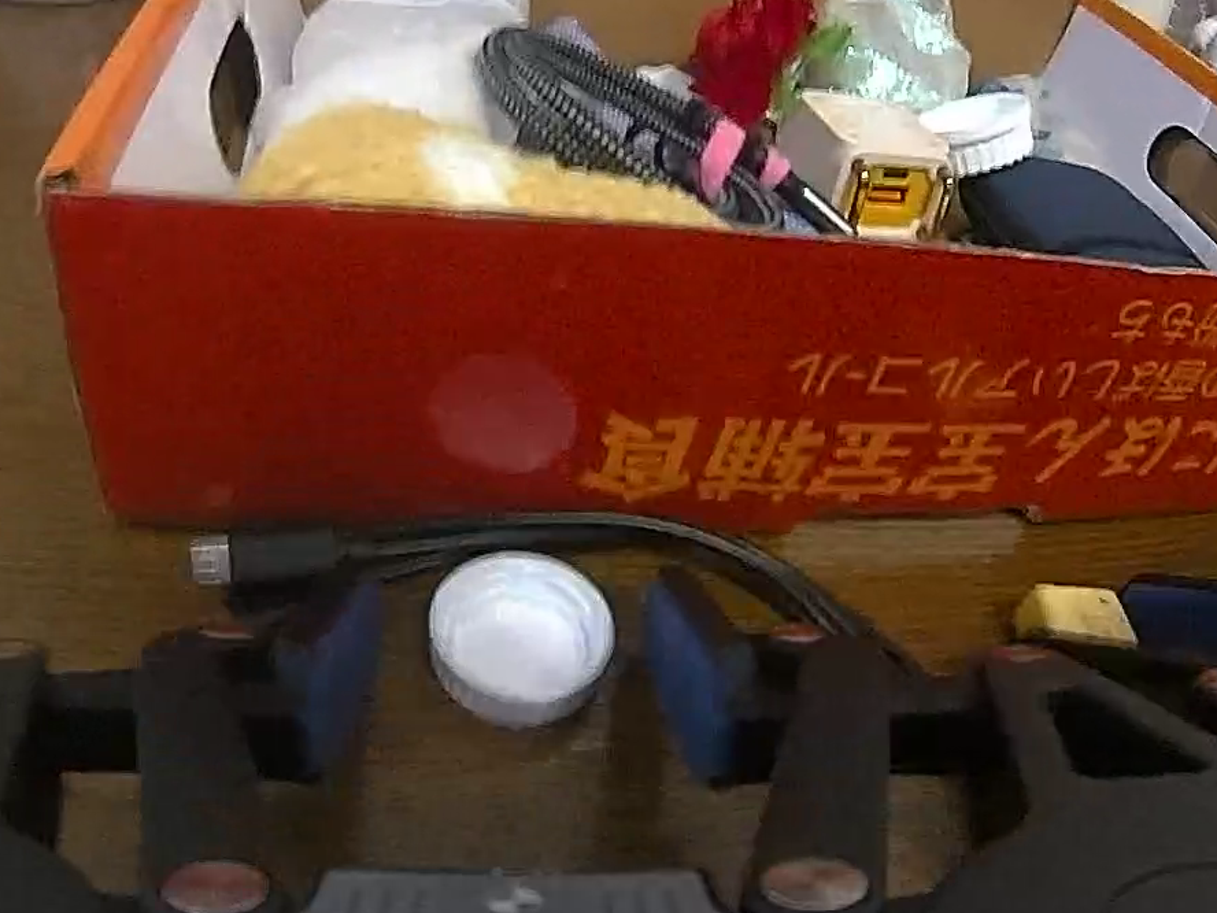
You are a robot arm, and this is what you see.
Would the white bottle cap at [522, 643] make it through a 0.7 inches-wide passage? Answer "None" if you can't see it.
no

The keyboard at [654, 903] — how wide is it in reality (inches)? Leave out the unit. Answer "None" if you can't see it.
None

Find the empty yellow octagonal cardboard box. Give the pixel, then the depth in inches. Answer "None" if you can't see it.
None

